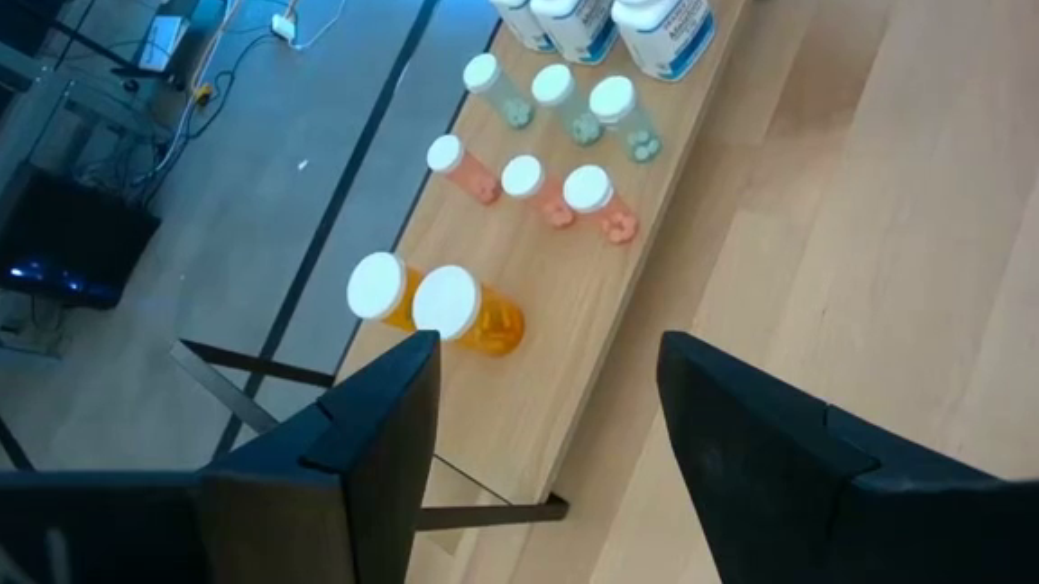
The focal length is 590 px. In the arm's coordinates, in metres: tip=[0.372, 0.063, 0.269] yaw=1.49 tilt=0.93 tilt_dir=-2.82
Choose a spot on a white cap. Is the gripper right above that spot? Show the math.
White cap: pixel (444, 310)
Going straight down, the gripper lands at: (751, 499)
Error right in the picture ≈ -0.134 m
Error up in the picture ≈ 0.101 m
Picture right, in the arm's axes = (cos(yaw), sin(yaw)) = (cos(1.49), sin(1.49)) = (0.081, 0.997)
Picture up, in the arm's axes = (-sin(yaw), cos(yaw)) = (-0.997, 0.081)
Move = error right × picture right + error up × picture up = -0.134 × (0.081, 0.997) + 0.101 × (-0.997, 0.081) = (-0.112, -0.125) m
Goal = tip + move = (0.372, 0.063) + (-0.112, -0.125) = (0.260, -0.062) m
Distance to move = √((-0.112)² + (-0.125)²) = 0.168 m
Lined up (within 0.02 m)? 0.168 ≥ 0.02, so no
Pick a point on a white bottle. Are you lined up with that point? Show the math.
White bottle: pixel (661, 13)
Going straight down, the gripper lands at: (751, 499)
Error right in the picture ≈ 0.016 m (measured parallel to the ground, though from here the point appears left of the landing spot)
Error up in the picture ≈ 0.255 m
Picture right, in the arm's axes = (cos(yaw), sin(yaw)) = (cos(1.49), sin(1.49)) = (0.081, 0.997)
Picture up, in the arm's axes = (-sin(yaw), cos(yaw)) = (-0.997, 0.081)
Move = error right × picture right + error up × picture up = 0.016 × (0.081, 0.997) + 0.255 × (-0.997, 0.081) = (-0.253, 0.037) m
Goal = tip + move = (0.372, 0.063) + (-0.253, 0.037) = (0.119, 0.100) m
Distance to move = √((-0.253)² + 0.037²) = 0.256 m
Lined up (within 0.02 m)? 0.256 ≥ 0.02, so no
